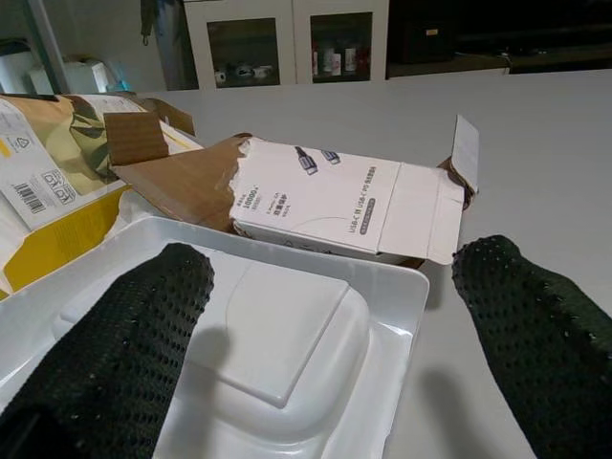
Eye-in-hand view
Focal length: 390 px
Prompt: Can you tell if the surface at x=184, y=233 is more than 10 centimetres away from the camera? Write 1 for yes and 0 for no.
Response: 1

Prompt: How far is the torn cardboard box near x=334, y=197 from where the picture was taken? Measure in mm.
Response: The camera is 189 millimetres from the torn cardboard box near x=334, y=197.

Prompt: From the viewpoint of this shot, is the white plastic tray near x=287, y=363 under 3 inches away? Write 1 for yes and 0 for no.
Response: 0

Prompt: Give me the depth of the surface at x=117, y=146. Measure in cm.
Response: That's 22.3 centimetres.

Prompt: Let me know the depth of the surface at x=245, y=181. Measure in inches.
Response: About 7.8 inches from the camera.

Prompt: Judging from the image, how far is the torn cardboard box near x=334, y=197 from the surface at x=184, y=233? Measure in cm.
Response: roughly 8.0 centimetres

